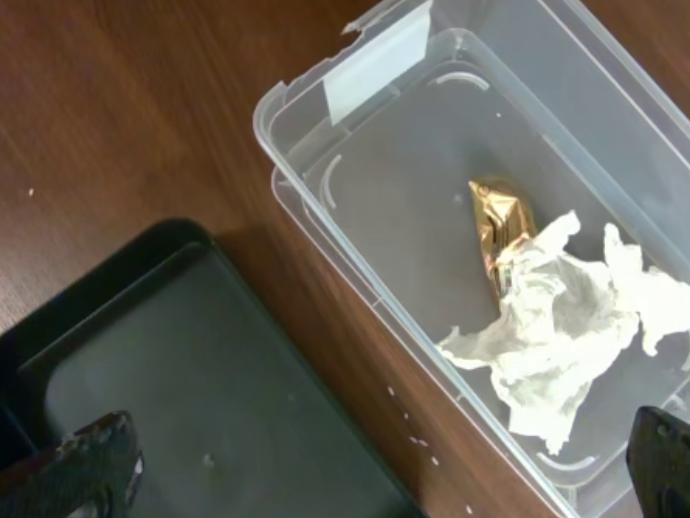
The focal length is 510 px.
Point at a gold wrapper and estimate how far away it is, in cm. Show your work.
Position in the image: (503, 211)
Edges: (479, 241), (535, 229)
Apparent size = √((535 − 479)² + (241 − 229)²) = 57 px
True size ≈ 3.8 cm
Distance = focal length × true size ÷ apparent size = 510 × 3.8 ÷ 57 = 34.0 cm
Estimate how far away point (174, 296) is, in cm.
34.0
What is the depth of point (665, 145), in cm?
29.9
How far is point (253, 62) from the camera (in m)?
0.367
